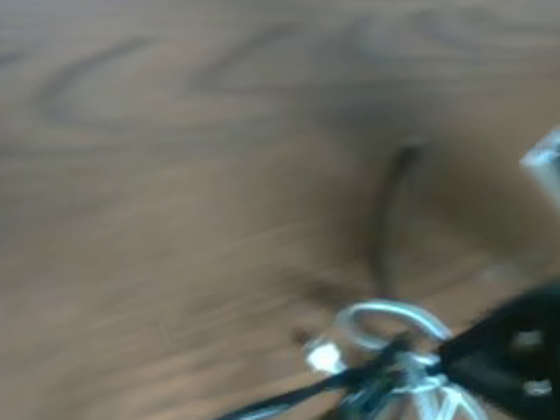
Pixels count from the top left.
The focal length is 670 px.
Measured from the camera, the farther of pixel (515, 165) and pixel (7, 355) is pixel (515, 165).
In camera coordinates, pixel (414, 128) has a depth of 54.9 centimeters.
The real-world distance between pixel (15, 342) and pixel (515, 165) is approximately 41.6 centimeters.
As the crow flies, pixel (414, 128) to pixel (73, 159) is 26.6 centimeters.
